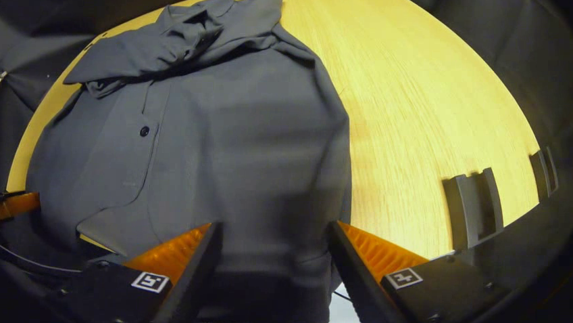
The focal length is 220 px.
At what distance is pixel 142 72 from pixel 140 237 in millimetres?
235

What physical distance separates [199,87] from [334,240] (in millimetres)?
230

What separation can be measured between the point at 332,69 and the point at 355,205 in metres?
0.179

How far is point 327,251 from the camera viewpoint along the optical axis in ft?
0.477

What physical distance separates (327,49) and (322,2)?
231mm

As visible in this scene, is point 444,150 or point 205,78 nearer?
point 444,150

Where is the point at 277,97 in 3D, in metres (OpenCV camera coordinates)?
(-0.009, -0.075, 0.213)

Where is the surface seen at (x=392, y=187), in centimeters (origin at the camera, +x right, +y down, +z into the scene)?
(9.0, 2.7, 16.8)

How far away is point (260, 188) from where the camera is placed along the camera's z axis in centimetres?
17.3

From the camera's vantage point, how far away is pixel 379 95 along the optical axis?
0.211 metres

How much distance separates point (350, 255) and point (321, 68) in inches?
7.87

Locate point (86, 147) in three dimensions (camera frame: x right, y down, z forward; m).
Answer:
(-0.281, -0.011, 0.208)

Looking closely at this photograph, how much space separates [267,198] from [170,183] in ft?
0.299

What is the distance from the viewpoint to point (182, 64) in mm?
222

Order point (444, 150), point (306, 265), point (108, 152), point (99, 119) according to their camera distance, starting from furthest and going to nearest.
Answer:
point (99, 119) > point (108, 152) > point (444, 150) > point (306, 265)

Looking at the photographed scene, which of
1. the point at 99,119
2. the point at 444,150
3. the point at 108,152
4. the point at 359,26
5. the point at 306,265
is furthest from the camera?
the point at 359,26

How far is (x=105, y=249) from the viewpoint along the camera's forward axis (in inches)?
5.62

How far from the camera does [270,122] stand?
200mm

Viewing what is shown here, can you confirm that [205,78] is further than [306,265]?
Yes

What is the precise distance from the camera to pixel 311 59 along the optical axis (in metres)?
0.218

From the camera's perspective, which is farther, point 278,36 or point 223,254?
point 278,36

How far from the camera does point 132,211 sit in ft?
0.545

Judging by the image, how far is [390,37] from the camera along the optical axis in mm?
261
